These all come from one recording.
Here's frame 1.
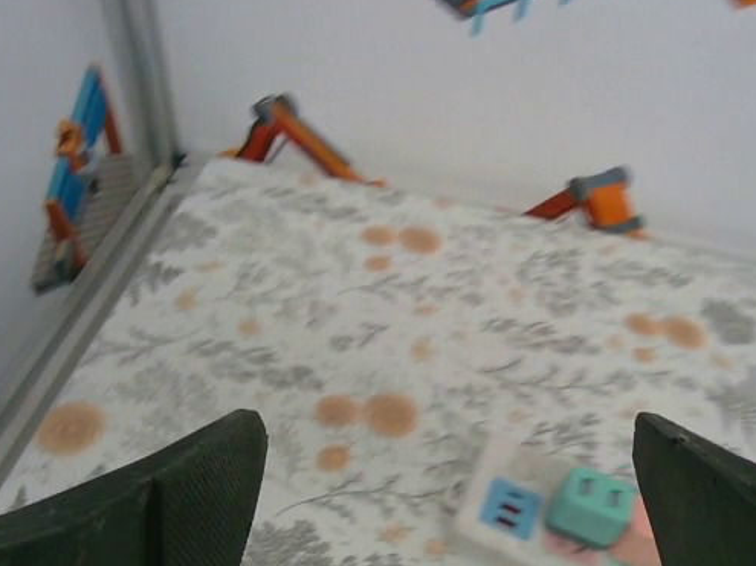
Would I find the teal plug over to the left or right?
Right

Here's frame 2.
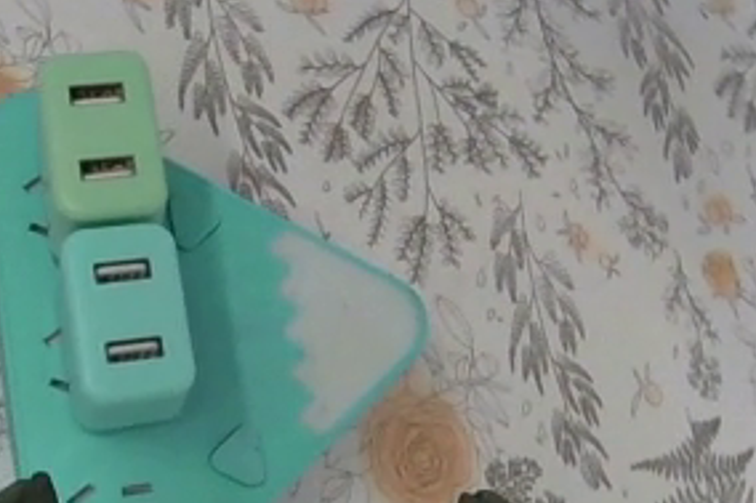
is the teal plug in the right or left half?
Left

